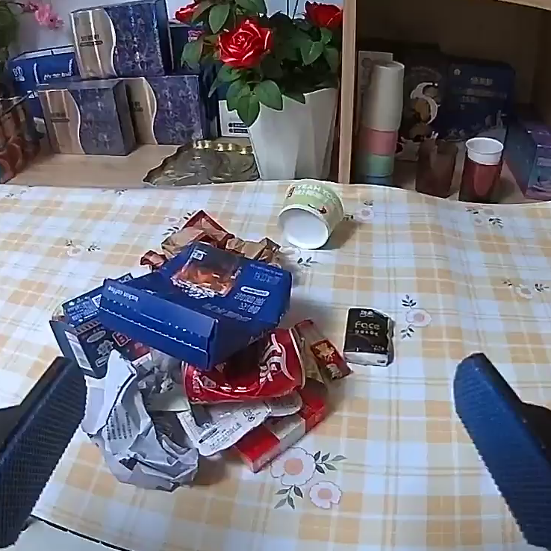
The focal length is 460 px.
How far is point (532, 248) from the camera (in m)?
0.611
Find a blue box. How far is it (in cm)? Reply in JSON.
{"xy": [202, 289], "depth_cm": 44.1}
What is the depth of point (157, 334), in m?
0.348
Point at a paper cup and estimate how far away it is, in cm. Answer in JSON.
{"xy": [310, 215], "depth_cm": 59.4}
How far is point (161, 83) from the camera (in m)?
0.915
